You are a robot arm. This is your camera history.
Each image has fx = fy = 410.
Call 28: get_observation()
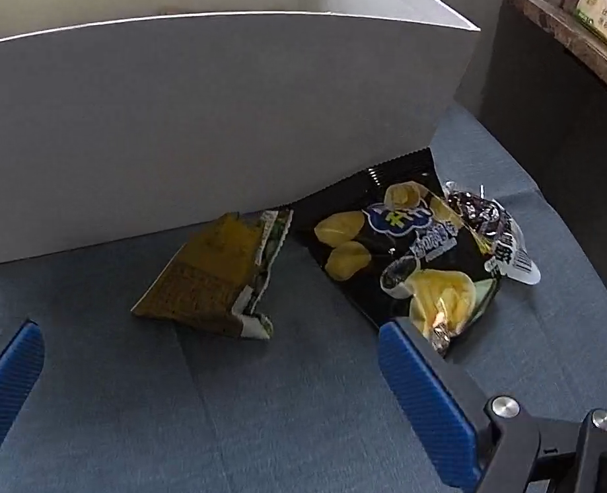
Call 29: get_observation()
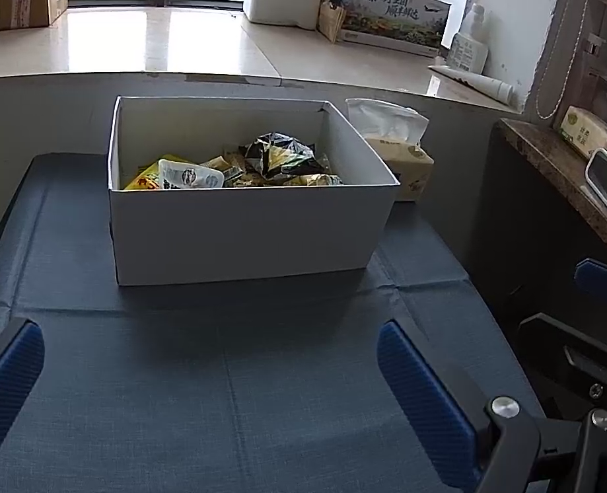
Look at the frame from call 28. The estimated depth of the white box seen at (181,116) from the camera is 0.151 metres.
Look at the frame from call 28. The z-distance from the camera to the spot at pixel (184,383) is 0.165 metres.
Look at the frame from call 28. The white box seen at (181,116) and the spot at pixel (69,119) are 0.045 metres apart.
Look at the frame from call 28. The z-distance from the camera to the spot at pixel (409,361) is 0.102 metres.
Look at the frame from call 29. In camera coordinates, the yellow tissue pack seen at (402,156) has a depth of 0.566 metres.
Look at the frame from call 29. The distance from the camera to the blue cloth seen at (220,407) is 0.320 metres.
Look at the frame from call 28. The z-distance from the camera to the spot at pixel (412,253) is 0.198 metres.
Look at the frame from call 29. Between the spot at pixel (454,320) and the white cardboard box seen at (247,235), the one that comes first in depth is the white cardboard box seen at (247,235).
